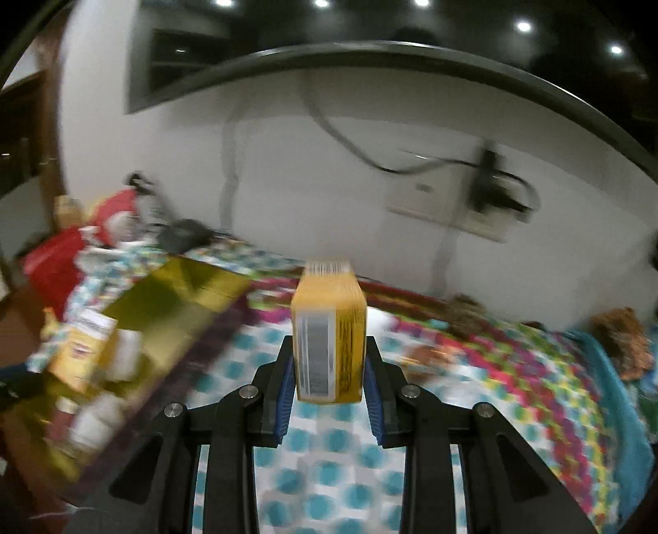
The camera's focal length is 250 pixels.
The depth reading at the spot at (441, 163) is 26.8 centimeters.
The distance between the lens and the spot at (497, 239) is 28.5 centimeters.
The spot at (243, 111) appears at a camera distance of 33.2 centimeters.
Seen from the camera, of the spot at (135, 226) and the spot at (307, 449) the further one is the spot at (135, 226).
